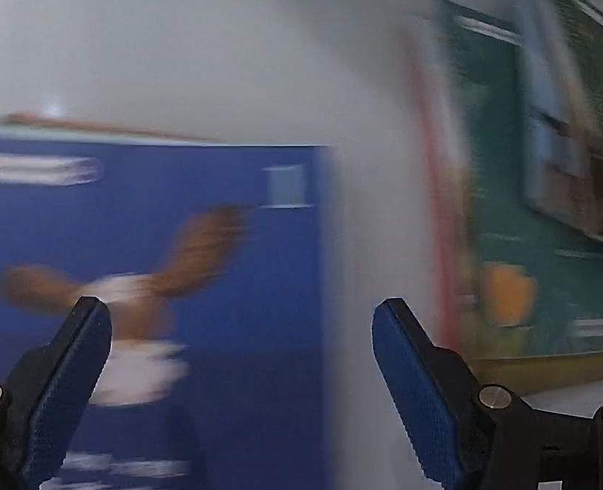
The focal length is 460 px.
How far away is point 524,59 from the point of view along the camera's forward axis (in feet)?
0.78

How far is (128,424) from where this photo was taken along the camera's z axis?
0.473ft

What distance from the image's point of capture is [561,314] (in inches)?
7.86

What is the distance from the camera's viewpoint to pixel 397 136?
0.23m

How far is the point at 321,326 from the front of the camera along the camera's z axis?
0.556 ft

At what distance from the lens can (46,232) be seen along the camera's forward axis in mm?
154

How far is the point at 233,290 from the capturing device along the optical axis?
16.6cm

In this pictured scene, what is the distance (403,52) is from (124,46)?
6.30 inches

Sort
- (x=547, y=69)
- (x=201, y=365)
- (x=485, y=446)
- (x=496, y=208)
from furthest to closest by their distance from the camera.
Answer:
(x=547, y=69), (x=496, y=208), (x=201, y=365), (x=485, y=446)

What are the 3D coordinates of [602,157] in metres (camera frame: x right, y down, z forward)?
(0.177, -0.043, 0.218)

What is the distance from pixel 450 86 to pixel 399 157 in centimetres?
5.2

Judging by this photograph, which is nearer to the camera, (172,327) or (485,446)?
(485,446)

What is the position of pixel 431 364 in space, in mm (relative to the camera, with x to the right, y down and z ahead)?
(28, 25, 91)

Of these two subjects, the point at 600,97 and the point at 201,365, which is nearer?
the point at 201,365

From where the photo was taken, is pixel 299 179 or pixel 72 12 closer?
pixel 299 179

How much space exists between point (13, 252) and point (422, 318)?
0.17m

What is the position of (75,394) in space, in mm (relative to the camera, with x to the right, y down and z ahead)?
(-45, 32, 82)

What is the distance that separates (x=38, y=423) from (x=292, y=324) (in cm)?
11.0

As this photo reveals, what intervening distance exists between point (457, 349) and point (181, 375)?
0.384 feet

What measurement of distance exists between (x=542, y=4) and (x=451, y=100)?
0.13m

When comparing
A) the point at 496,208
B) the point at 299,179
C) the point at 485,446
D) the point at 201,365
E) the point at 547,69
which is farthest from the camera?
the point at 547,69

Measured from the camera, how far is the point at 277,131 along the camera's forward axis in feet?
0.70

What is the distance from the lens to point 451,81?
0.749ft
